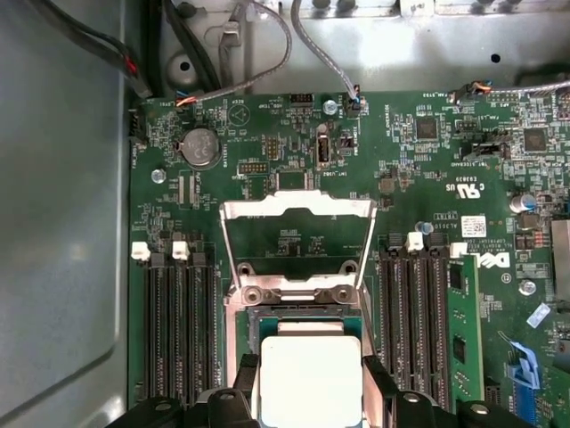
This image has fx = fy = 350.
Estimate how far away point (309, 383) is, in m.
0.15
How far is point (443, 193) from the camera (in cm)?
18.9
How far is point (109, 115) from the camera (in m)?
0.18
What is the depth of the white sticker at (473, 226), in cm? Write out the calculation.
Real size ≈ 1.3 cm
Endpoints: (461, 226), (485, 226)
Apparent size = 485 - 461 = 24 px
Distance = focal length * real size / apparent size = 350 * 1.3 / 24 = 19.0 cm
